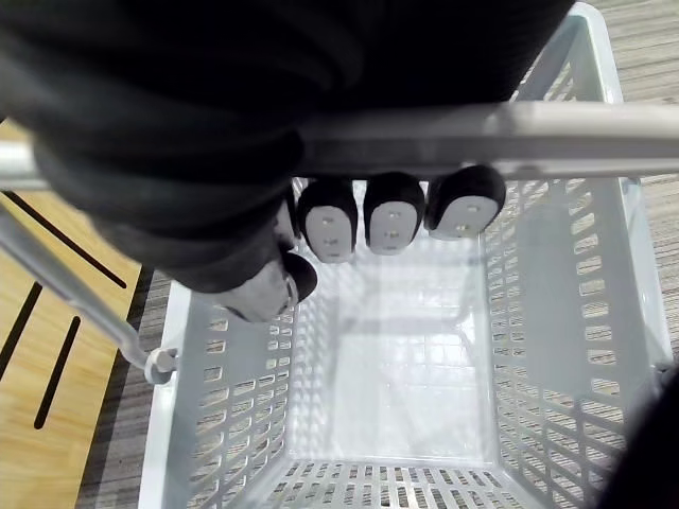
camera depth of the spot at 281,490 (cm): 24.9
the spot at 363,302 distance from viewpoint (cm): 34.1
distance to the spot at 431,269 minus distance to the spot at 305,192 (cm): 26.1
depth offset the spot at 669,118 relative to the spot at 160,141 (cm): 2.3
